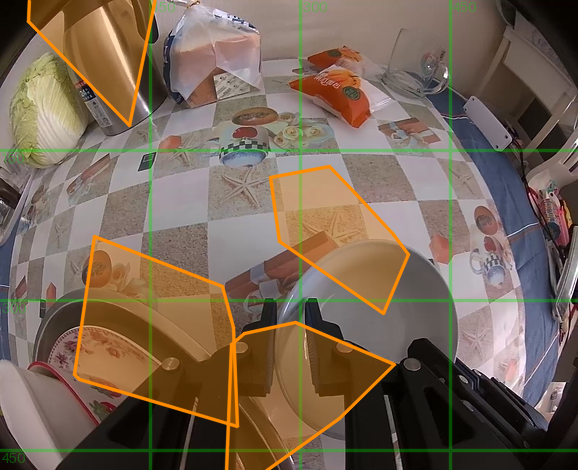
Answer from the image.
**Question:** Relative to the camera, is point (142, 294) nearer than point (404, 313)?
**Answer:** no

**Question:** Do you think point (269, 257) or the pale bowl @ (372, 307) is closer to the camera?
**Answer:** The pale bowl @ (372, 307) is nearer the lens.

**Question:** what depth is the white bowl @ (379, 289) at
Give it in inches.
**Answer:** About 5.4 in.

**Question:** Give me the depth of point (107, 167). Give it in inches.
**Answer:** 8.1 in, roughly.

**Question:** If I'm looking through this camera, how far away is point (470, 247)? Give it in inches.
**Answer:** About 7.1 in.

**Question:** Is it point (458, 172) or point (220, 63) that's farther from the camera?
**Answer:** Point (458, 172) is farther.

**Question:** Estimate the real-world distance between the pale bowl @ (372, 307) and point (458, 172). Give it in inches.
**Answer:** Somewhere around 9.0 in.

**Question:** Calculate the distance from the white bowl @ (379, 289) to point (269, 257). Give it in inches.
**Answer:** ~3.4 in

